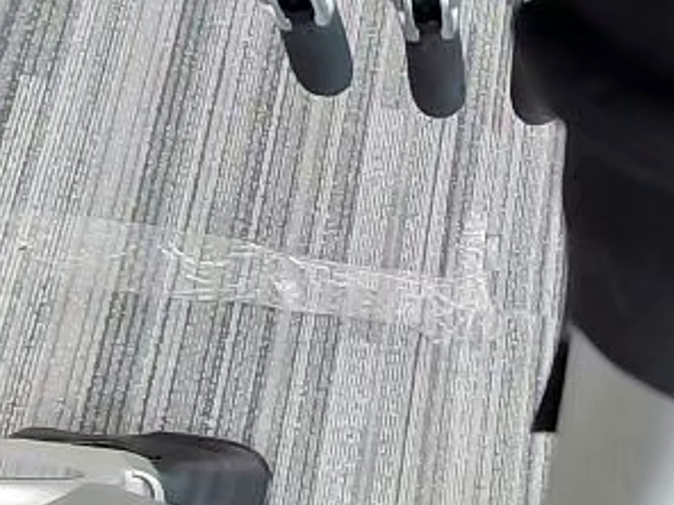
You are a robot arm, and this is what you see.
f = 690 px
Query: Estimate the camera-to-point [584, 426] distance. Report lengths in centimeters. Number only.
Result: 6
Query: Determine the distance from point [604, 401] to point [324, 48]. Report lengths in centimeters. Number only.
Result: 15
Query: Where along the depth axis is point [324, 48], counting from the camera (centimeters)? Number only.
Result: 19
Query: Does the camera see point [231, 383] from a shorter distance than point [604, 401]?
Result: No.
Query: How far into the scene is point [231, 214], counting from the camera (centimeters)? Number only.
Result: 64
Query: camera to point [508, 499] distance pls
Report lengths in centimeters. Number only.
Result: 62
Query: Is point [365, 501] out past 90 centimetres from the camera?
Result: No.
